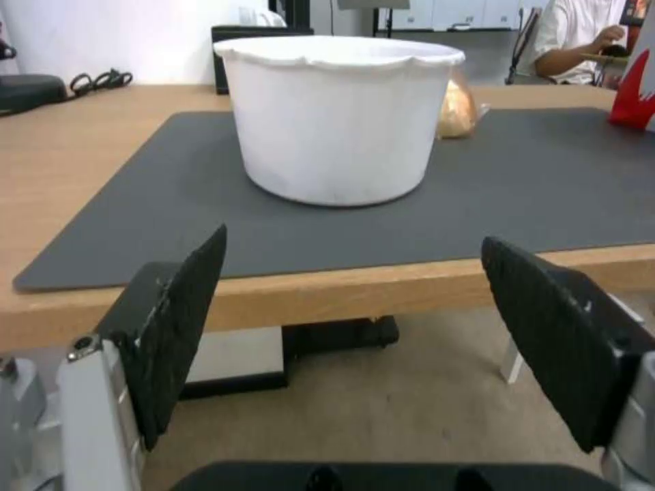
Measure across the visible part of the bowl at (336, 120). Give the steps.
True size ≈ 19.0 cm
Endpoints: (235, 124), (440, 117)
Size in pixels = √((440 − 235)² + (124 − 117)²) = 205 px
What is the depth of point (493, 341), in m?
1.34
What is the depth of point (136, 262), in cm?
23.9
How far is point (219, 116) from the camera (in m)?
0.54
